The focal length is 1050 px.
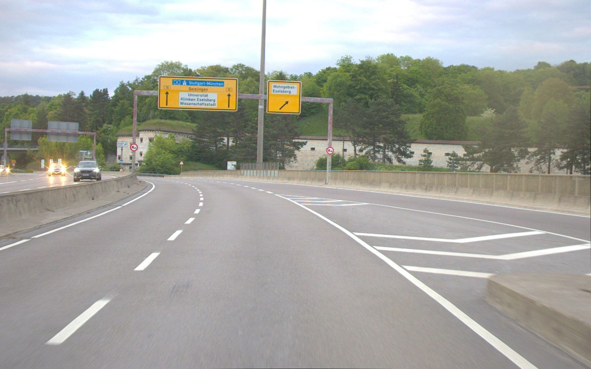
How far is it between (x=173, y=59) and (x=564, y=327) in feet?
227

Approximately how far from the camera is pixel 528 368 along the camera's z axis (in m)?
8.04

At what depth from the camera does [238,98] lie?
254 feet

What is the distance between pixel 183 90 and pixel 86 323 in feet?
221

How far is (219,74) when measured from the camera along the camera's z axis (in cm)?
7703

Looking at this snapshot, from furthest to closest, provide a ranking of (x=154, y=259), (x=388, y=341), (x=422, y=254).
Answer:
(x=422, y=254), (x=154, y=259), (x=388, y=341)

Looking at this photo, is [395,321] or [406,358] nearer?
[406,358]

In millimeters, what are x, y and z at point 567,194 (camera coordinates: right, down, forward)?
(9476, 479, 36541)

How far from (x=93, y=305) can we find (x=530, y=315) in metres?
4.70

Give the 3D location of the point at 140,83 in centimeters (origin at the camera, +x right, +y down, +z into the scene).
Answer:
(-1107, -704, 7644)

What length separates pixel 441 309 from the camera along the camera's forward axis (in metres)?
11.3

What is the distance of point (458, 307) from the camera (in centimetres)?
1146

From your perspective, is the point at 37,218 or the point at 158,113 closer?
the point at 37,218

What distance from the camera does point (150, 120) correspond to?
76772mm

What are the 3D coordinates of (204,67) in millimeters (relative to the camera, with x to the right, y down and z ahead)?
(-6480, -8188, 76949)

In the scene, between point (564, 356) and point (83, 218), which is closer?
point (564, 356)

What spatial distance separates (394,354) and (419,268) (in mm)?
7242

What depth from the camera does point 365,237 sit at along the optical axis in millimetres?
22045

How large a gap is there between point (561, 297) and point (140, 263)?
310 inches

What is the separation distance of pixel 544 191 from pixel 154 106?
42852 millimetres

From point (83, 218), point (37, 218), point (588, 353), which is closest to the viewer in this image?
point (588, 353)

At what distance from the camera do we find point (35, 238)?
2144 cm

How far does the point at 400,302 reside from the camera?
11.9 metres
